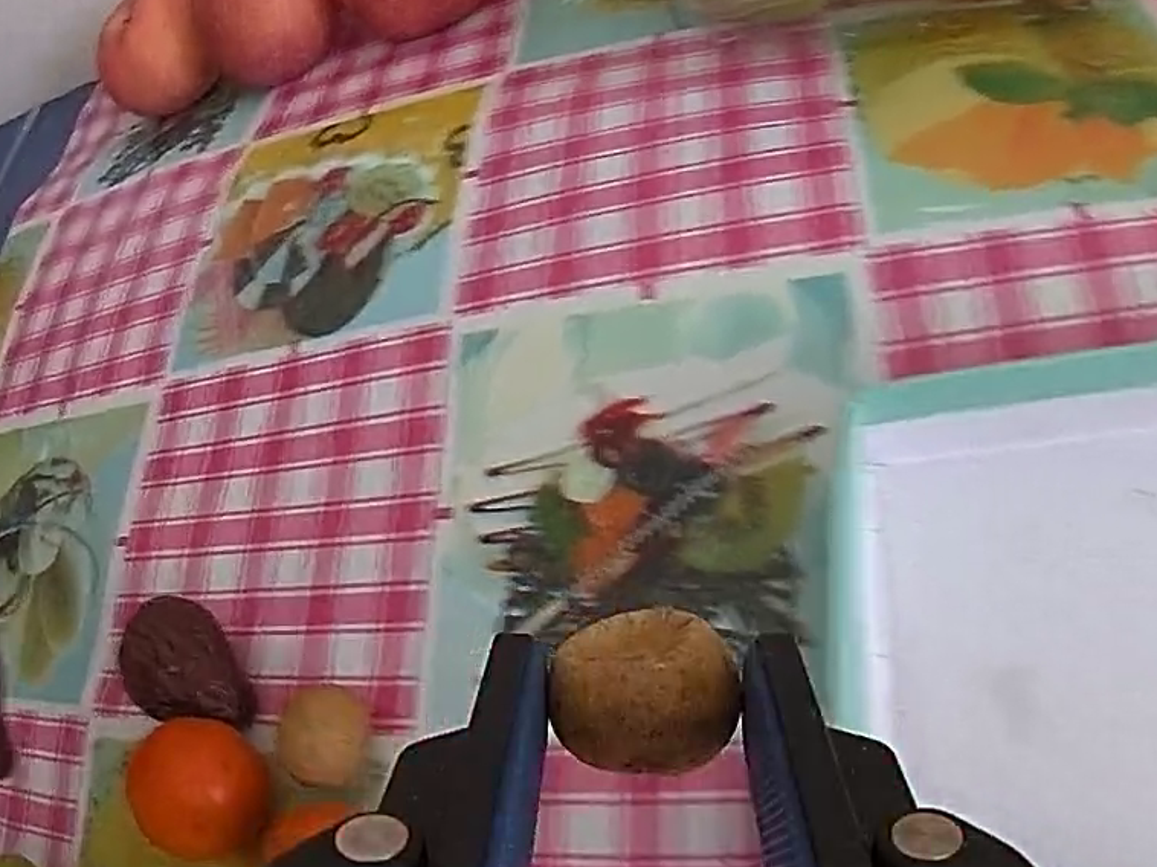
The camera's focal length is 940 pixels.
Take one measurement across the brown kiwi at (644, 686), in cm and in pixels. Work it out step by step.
True span ≈ 2.3 cm
Opposite edges: (644, 608), (644, 774)
Span in the image = 774 − 608 = 166 px
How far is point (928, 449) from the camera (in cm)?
21.4
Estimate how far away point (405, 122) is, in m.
0.344
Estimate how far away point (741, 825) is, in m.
0.191
